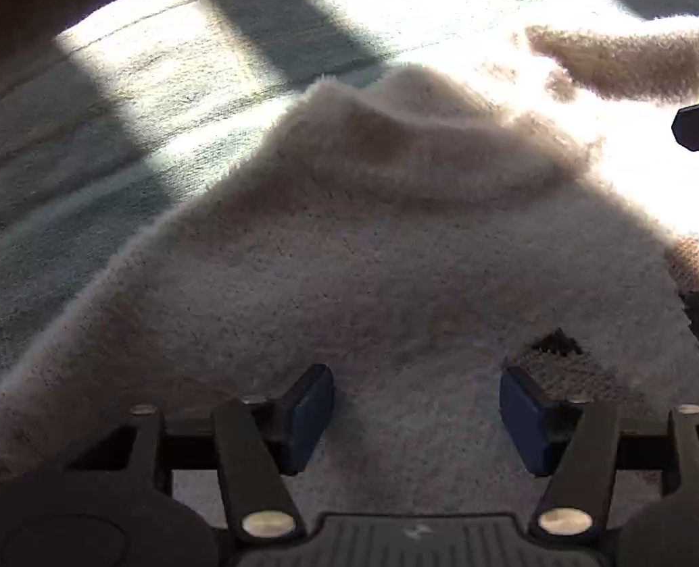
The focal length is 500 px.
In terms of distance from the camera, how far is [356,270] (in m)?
0.178

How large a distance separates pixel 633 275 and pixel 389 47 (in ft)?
0.533

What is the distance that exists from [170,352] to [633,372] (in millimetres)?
162

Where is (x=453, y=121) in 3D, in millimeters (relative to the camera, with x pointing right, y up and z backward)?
(40, 64, -188)

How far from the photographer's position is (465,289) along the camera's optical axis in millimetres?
173

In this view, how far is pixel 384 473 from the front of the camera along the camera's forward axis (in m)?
0.148

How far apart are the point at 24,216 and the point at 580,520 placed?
0.816 ft

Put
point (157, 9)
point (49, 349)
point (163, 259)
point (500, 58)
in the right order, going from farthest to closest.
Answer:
1. point (157, 9)
2. point (500, 58)
3. point (163, 259)
4. point (49, 349)

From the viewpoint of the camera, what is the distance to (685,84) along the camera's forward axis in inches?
8.19

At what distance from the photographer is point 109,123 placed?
0.739ft

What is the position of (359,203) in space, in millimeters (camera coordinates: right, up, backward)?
(4, 29, -181)

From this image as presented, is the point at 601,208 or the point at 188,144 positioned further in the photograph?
the point at 188,144

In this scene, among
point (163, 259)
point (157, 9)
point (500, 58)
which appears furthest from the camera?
point (157, 9)

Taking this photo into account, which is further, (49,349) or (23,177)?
(23,177)

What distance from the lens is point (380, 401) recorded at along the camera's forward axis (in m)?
0.158

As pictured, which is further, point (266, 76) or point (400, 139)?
point (266, 76)

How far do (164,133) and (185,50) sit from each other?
0.058 m

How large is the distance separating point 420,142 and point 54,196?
17.2 cm

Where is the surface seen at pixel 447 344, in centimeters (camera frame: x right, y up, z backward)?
(3.2, -2.1, -16.5)

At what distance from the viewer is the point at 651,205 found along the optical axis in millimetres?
184

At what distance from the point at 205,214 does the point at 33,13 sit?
25.6 cm

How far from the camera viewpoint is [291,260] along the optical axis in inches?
7.07

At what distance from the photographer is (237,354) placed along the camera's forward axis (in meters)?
0.167
